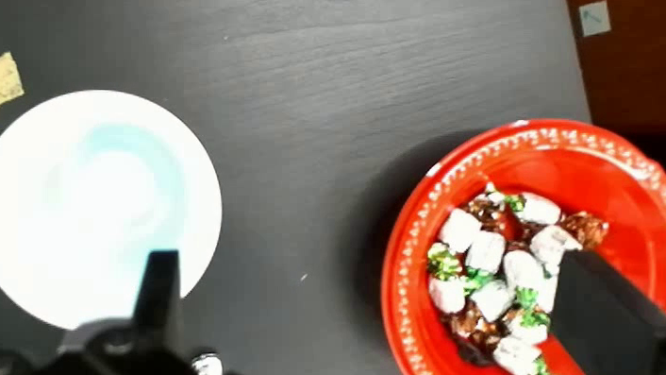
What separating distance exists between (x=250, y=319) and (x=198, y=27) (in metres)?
0.171

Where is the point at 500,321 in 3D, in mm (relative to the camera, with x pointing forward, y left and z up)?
(424, -97, -79)

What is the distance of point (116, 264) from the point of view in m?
0.267

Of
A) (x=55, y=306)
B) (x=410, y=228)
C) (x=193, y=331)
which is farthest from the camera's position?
(x=193, y=331)

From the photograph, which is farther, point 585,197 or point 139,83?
point 585,197

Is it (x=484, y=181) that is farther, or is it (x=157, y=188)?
(x=484, y=181)

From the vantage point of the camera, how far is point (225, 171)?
1.293 ft

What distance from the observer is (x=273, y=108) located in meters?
0.398

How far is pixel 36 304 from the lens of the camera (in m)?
0.260

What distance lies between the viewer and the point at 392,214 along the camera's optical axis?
42.1 centimetres

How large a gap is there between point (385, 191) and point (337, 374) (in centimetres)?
11.4

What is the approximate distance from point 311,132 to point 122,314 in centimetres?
17.4

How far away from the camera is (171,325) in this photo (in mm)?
125

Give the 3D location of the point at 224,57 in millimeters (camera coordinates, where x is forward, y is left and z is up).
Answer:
(389, 61, 74)

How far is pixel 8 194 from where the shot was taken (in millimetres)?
253

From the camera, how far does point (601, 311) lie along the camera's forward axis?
0.148 metres

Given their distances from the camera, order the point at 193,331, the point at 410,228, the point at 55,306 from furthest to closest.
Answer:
1. the point at 193,331
2. the point at 410,228
3. the point at 55,306

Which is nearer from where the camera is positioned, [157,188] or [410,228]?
[157,188]

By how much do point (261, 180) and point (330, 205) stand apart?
0.143 feet

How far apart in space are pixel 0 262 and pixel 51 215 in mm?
27

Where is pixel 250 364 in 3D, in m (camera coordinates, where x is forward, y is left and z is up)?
(0.406, 0.049, -0.105)

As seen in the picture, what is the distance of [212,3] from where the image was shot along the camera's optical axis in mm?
384

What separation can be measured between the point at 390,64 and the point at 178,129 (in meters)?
0.177
